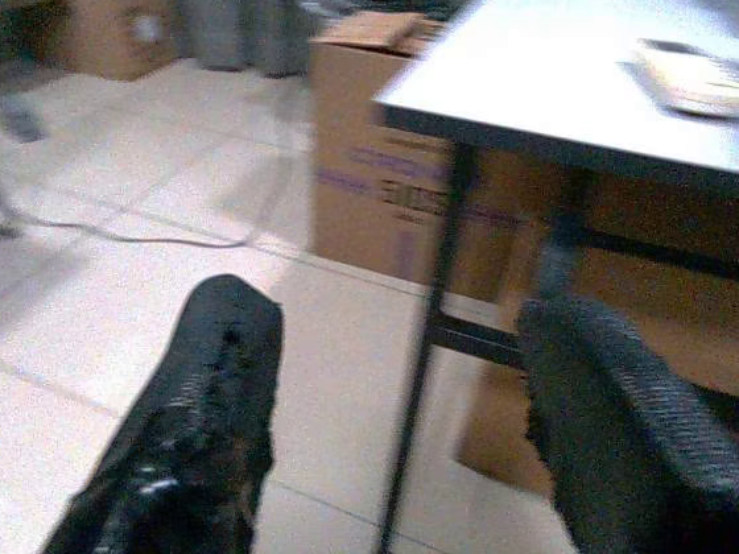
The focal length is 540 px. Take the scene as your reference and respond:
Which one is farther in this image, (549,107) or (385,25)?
(385,25)

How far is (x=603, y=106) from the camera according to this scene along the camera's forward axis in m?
0.380

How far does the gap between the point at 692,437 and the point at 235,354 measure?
0.056m

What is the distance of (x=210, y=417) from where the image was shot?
6.2 cm

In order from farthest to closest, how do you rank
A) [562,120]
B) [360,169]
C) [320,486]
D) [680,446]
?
[360,169], [320,486], [562,120], [680,446]

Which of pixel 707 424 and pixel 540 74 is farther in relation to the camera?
pixel 540 74

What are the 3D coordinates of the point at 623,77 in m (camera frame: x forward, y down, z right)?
(0.426, -0.159, 0.202)

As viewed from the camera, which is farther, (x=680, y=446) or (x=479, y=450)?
(x=479, y=450)

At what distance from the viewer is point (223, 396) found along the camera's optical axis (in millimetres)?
66

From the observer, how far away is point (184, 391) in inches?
2.51

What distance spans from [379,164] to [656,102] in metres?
0.741

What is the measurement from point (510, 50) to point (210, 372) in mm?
475

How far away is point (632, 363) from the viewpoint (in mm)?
72

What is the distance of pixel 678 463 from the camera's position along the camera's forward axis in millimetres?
60

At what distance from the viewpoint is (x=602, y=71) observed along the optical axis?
0.434m

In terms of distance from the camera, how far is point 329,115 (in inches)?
41.95

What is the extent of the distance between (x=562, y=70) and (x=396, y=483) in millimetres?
515

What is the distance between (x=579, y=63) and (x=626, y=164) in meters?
0.168

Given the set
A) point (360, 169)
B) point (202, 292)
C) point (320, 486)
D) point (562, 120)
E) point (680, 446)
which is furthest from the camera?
point (360, 169)

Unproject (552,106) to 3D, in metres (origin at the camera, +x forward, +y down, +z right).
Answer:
(0.375, -0.119, 0.128)

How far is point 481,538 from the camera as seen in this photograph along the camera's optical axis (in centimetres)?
85.4

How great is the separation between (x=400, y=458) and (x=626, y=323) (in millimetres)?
628

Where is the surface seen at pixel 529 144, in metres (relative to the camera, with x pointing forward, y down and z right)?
(0.342, -0.084, 0.102)
